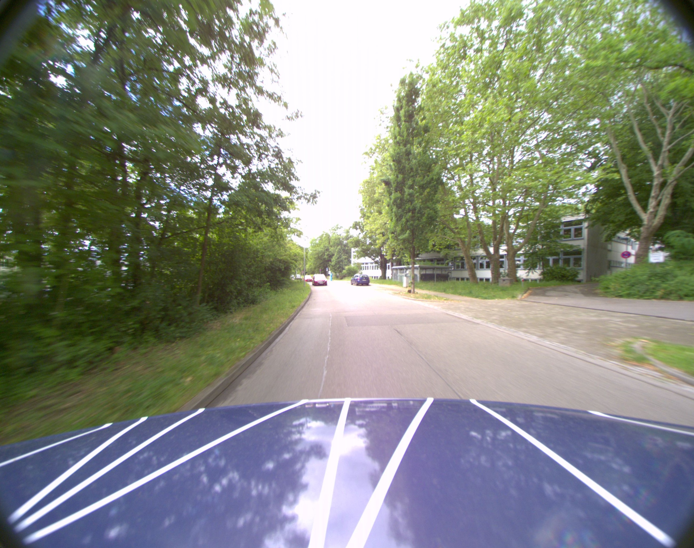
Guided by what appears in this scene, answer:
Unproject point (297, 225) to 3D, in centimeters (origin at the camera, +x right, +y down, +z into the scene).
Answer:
(-728, -734, 3481)

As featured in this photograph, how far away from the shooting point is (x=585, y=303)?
11.4 metres

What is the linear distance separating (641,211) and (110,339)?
107 feet

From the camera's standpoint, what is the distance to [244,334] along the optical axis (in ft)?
20.3

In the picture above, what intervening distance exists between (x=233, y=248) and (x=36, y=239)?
601cm

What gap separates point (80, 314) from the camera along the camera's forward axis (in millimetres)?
3736

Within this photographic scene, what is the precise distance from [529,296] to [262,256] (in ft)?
49.9

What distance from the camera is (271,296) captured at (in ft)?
53.4

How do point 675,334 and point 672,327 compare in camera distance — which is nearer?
point 675,334

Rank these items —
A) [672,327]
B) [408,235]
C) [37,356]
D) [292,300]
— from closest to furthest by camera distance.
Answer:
[37,356] < [672,327] < [292,300] < [408,235]

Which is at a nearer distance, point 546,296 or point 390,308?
point 390,308

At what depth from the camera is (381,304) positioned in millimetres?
12665

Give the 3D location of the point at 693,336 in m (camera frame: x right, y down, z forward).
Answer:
(8.02, 1.39, 5.67)

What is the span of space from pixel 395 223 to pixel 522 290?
31.4 feet

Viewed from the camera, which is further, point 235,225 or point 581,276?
point 581,276

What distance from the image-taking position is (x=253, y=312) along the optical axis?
9626 mm

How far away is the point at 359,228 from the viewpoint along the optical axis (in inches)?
1628

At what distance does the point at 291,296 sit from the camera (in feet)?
50.5

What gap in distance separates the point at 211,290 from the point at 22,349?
625cm

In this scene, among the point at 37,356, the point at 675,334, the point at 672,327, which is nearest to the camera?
the point at 37,356

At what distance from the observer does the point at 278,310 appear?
9600 millimetres

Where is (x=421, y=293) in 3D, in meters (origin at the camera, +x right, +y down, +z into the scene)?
(5.09, 1.20, 16.90)

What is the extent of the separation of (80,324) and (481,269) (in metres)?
47.4
